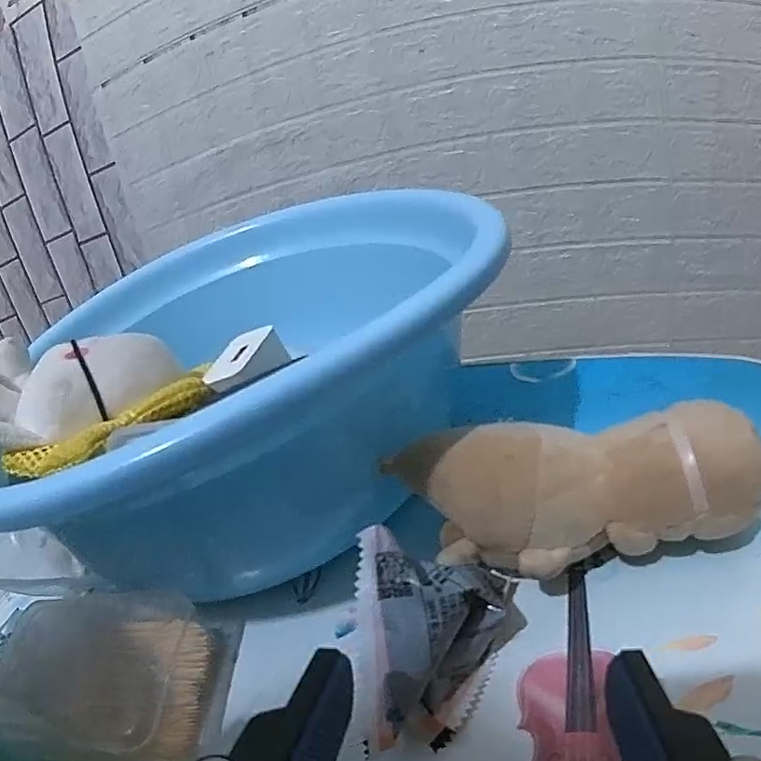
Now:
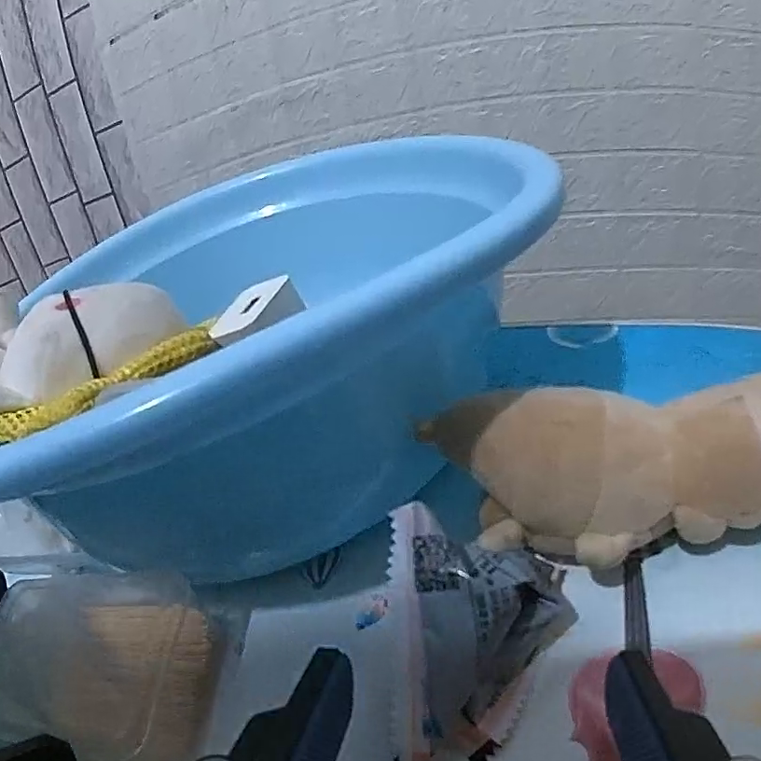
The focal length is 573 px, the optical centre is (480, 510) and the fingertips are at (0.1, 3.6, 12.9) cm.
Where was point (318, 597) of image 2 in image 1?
[303, 610]
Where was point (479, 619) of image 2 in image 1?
[430, 622]
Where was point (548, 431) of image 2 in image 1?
[491, 463]
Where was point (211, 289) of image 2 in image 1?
[201, 334]
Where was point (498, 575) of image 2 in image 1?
[447, 585]
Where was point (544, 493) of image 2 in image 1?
[489, 516]
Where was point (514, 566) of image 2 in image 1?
[462, 577]
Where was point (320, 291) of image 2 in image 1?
[302, 340]
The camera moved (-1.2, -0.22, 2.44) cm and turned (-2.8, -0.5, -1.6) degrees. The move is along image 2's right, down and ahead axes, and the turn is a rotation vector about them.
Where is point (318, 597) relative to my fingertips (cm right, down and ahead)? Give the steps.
In image 1: (303, 610)
Lens distortion: too large to triangulate
Depth by eye ≈ 17.4 cm
Right of the camera ≈ -5.1 cm
Down from the camera ≈ 2.7 cm
From the fingertips = (right, down, depth) - fingertips = (-5.1, 2.7, 17.4) - (0.1, 3.6, 12.9) = (-5.2, -0.9, 4.5) cm
If I closed now, would that point be between the fingertips? no
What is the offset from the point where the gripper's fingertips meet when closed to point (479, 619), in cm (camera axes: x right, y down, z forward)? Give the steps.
In image 1: (430, 622)
Lens distortion: small
Without the rotation = (430, 622) rotated by (2.8, 0.5, 1.6) degrees = (433, 592)
Parallax in x = 433 - 479 = -46 px
Pixels from centre = 433 - 480 = -47 px
Depth = (focal length · move right - pixels from centre · move ahead) / parallax = (573 · (-1.2) - (-47) · 2.44) / (-46) = (-687.6 - (-114.68)) / (-46) = -572.92 / (-46) = 12.5 cm
Right of the camera = (x - centre x) · depth / focal length = (479 - 480) · 12.5 / 573 = 0.0 cm
Down from the camera = (y - centre y) · depth / focal length = (619 - 510) · 12.5 / 573 = 2.4 cm
From the fingertips = (right, down, depth) - fingertips = (0.0, 2.4, 12.5) - (0.1, 3.6, 12.9) = (-0.1, -1.2, -0.4) cm
If I closed now, would that point be between the fingertips? maybe
